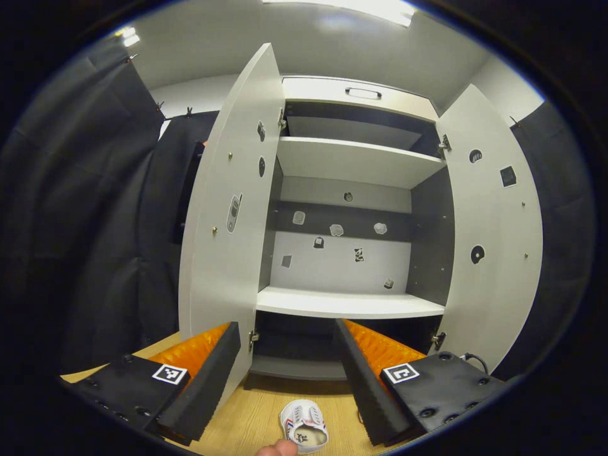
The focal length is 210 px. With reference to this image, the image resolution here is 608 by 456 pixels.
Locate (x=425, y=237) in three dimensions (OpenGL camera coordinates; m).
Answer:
(0.399, -0.034, -0.579)

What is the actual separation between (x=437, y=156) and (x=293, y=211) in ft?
1.761

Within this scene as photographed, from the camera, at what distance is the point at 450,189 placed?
1.453ft

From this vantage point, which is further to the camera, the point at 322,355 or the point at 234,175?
the point at 322,355

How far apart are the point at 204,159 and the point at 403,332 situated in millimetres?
761

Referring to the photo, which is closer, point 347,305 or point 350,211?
point 347,305

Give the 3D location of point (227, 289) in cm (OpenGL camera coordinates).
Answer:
(-9.6, -9.0, -23.4)

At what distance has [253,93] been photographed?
0.774 feet

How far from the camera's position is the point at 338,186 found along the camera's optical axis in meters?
0.711

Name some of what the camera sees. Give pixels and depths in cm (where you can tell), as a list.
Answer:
- shoe cabinet (348,304): 48.5 cm
- white shoe (304,427)

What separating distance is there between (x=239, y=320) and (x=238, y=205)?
0.204 m

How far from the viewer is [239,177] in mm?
243

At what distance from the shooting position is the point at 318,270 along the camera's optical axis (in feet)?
2.247

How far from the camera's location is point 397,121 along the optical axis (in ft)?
1.732

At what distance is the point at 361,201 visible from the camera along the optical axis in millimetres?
704

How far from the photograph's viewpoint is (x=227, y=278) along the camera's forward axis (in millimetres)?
231

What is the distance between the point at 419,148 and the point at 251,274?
2.341 ft

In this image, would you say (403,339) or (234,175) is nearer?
(234,175)
